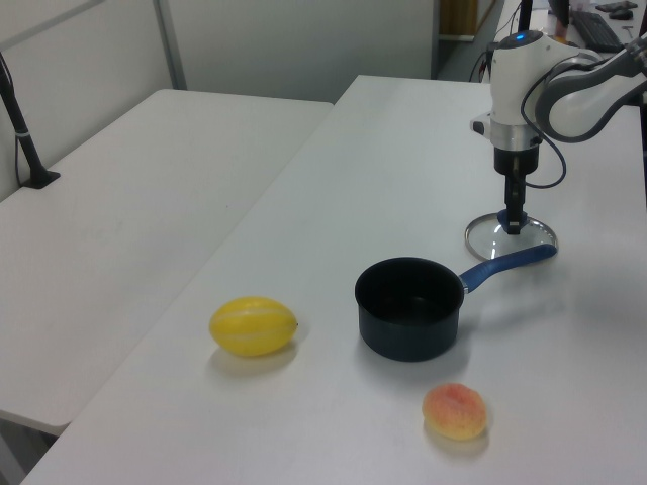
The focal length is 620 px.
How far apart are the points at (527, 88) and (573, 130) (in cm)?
11.8
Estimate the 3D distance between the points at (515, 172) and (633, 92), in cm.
24.9
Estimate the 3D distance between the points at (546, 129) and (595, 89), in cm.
9.0
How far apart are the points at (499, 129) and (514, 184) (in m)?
0.108
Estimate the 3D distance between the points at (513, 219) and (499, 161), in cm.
10.6
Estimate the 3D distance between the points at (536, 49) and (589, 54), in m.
0.087
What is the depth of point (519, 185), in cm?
107.6
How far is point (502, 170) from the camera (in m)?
1.076
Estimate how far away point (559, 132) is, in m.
0.905
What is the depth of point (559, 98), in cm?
88.0
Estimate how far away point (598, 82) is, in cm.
85.6
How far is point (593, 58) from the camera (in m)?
0.943
